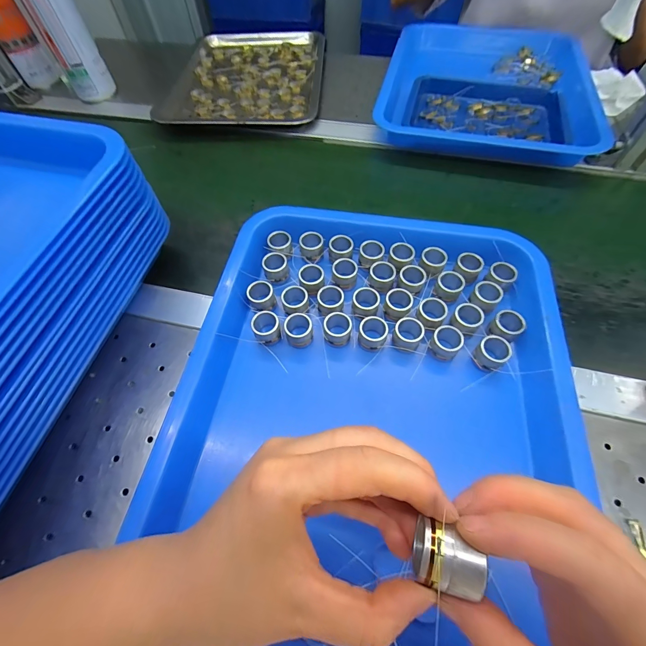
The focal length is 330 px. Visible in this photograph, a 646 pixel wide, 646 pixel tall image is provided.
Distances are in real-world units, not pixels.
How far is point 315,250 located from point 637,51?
31.00 inches

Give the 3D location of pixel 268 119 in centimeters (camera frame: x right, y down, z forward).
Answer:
(-8.3, -30.9, 50.1)

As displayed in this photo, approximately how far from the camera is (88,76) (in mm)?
512

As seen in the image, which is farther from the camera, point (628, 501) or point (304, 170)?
point (304, 170)

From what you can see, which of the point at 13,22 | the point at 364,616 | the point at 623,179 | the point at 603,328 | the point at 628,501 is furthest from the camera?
the point at 13,22

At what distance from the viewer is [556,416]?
243mm

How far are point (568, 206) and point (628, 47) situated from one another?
50.1cm

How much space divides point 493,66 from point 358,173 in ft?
1.20

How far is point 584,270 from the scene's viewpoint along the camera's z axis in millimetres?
352

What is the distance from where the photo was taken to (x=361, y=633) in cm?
11.6

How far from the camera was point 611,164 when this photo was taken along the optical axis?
0.43m

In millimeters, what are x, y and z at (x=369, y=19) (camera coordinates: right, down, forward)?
(183, -1187, 1294)

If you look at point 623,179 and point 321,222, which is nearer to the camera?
point 321,222

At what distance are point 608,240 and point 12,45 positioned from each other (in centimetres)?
89.7

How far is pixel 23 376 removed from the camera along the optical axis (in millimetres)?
222

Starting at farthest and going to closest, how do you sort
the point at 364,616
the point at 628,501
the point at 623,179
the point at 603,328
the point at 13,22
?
the point at 13,22 → the point at 623,179 → the point at 603,328 → the point at 628,501 → the point at 364,616

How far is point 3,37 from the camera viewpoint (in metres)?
0.52

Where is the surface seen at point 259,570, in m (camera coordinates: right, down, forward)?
(-0.023, 0.091, 0.122)

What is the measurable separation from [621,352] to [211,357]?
367 mm

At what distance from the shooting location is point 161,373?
0.30 m

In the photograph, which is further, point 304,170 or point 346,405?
point 304,170

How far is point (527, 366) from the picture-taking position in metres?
0.28

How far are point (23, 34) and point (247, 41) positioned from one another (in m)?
0.36
